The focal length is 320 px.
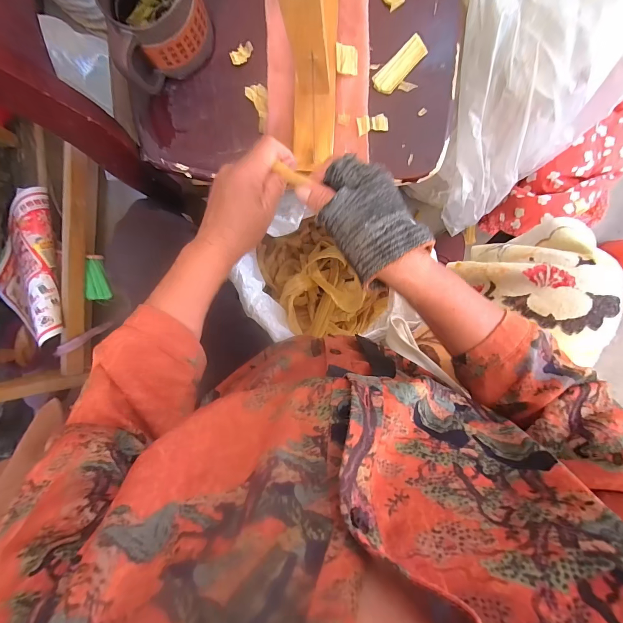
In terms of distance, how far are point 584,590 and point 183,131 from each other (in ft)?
1.693

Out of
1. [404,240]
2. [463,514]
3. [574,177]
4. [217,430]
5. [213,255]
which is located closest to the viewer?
[463,514]

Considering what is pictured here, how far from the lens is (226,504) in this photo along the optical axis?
179 mm

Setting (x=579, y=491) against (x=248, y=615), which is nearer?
(x=248, y=615)

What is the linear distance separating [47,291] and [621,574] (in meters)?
0.842

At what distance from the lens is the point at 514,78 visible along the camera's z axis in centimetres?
40.5

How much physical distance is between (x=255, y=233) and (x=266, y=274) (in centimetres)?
33.6

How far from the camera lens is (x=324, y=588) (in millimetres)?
137

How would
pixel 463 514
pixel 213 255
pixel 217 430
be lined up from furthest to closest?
1. pixel 213 255
2. pixel 217 430
3. pixel 463 514

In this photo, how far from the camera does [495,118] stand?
1.418 feet

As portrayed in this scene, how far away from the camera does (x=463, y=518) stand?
17.6cm

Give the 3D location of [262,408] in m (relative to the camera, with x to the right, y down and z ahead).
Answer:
(-0.035, 0.070, 0.234)

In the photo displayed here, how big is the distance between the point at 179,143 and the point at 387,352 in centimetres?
37.3

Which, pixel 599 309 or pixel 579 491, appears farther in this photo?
pixel 599 309

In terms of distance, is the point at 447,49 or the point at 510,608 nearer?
the point at 510,608

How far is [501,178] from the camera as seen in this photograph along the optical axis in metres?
0.476

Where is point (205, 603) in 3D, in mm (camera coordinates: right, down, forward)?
(-46, 125, 140)

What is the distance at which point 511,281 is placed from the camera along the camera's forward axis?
0.389m

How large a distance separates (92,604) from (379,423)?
0.518ft

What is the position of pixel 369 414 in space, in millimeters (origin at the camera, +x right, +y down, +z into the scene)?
(36, 64, 202)

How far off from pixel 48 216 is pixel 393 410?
82.7 centimetres

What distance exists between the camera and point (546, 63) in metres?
0.380

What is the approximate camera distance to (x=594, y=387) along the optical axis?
0.851 feet
